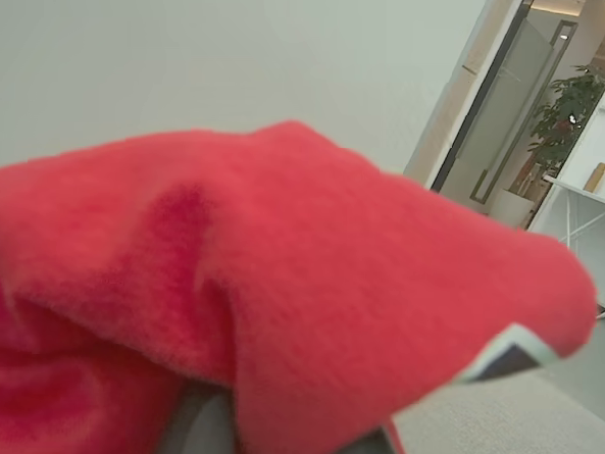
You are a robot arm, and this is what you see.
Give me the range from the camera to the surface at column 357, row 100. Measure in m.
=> 0.939 m
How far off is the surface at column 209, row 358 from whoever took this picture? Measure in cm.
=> 7.2 cm
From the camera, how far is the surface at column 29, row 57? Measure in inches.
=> 21.9 in
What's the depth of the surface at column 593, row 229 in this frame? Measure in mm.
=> 3390 mm
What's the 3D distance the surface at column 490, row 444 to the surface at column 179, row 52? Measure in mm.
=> 641 mm
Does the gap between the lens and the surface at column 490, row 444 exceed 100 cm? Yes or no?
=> No
